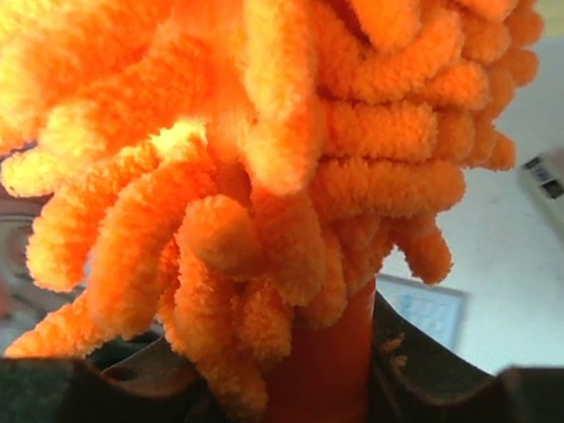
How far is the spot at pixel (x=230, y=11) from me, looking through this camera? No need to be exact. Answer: 64 mm
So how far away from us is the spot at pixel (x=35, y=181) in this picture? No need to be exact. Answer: 77 mm
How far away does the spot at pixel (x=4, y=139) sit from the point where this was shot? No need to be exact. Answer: 68 mm
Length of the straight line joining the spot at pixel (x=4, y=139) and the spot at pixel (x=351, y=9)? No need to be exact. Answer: 47 mm
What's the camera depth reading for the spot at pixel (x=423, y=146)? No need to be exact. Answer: 73 mm
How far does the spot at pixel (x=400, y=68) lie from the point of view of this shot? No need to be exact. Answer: 69 mm
